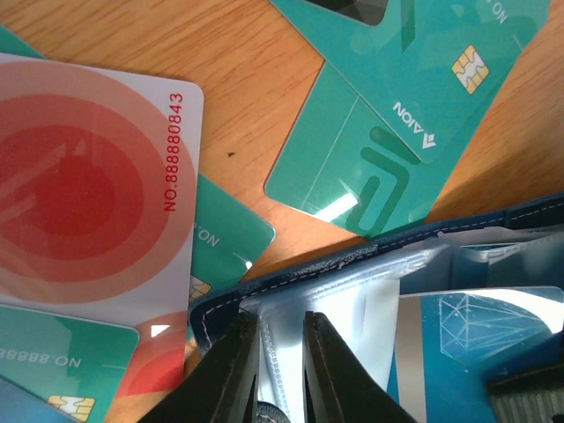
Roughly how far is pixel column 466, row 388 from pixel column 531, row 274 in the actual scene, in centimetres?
About 4.5 centimetres
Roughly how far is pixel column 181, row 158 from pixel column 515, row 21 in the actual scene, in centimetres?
About 9.9 centimetres
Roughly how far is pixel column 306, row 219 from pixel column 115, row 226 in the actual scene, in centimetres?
About 4.9 centimetres
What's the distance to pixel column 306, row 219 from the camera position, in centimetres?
About 9.8 centimetres
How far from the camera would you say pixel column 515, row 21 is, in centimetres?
About 9.6 centimetres
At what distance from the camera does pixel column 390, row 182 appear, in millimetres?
About 102 millimetres
